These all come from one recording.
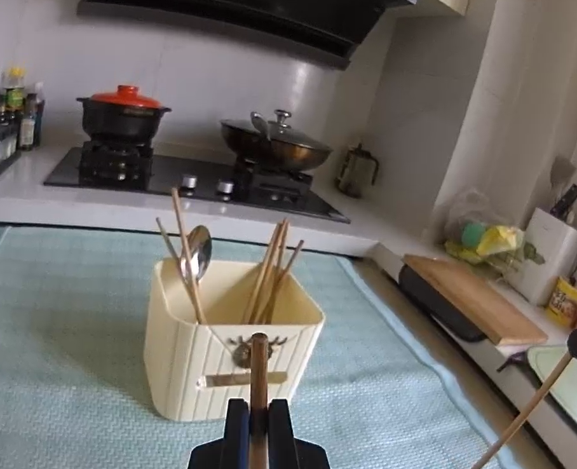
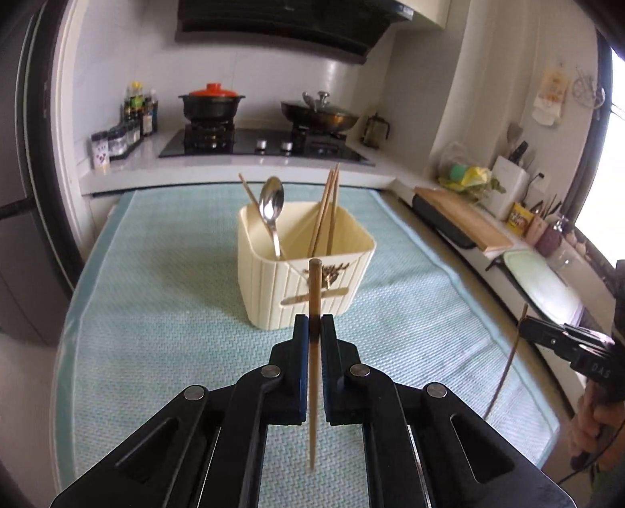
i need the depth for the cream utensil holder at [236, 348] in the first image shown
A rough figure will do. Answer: Around 34 cm.
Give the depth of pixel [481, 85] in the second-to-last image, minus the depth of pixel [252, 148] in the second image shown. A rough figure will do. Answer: 23 cm.
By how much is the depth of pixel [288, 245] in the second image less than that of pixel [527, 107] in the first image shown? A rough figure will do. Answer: 62 cm.
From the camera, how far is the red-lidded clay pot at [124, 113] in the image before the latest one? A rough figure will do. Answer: Around 86 cm.
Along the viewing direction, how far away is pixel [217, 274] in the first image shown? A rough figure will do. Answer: Around 44 cm.
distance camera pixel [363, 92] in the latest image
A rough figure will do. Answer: Around 111 cm.
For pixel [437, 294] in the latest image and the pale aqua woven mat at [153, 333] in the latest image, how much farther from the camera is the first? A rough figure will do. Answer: Around 19 cm.
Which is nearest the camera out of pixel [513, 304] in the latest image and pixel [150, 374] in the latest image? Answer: Pixel [150, 374] in the latest image.
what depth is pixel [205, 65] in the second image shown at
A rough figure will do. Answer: Around 79 cm.
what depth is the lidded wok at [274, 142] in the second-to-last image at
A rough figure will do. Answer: Around 96 cm.
